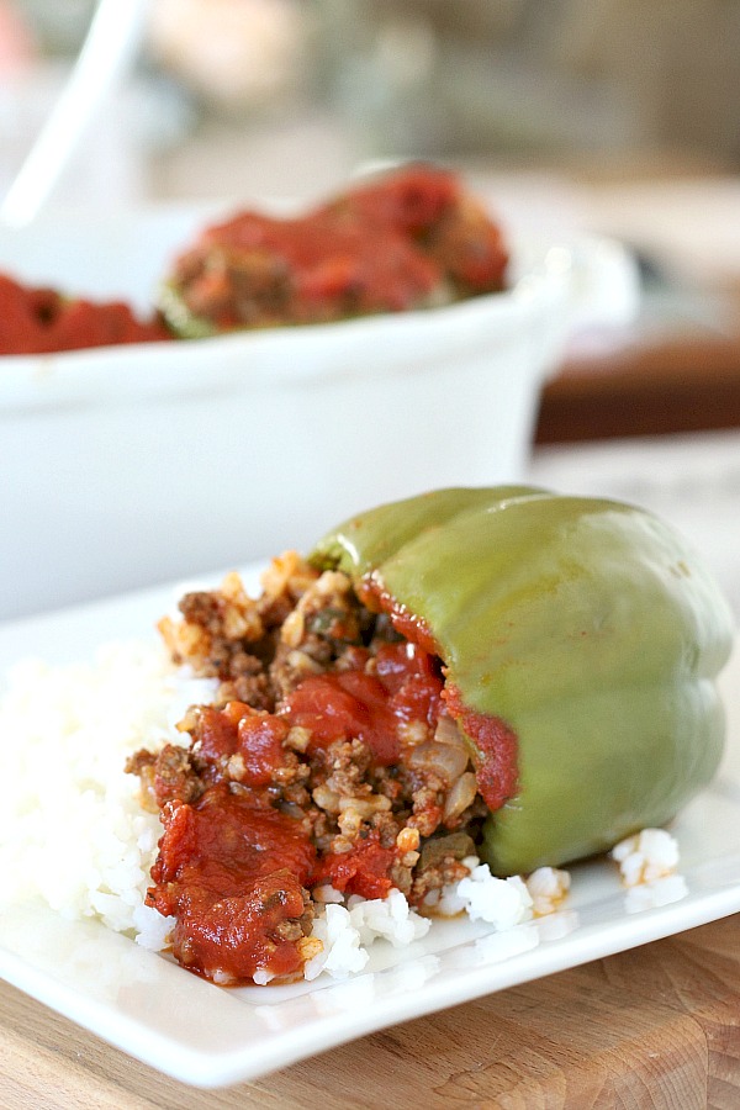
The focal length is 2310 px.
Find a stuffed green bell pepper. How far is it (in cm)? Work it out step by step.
Pixel: (555, 656)
Opposite edges: (426, 497), (677, 808)
Span in pixels = √((677 − 426)² + (808 − 497)²) = 400 px
Real span ≈ 8.3 cm
Distance from the camera = focal length × real span ÷ span in pixels = 2310 × 8.3 ÷ 400 = 47.9 cm
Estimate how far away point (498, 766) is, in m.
0.46
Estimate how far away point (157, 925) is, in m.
0.45
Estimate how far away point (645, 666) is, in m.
0.48
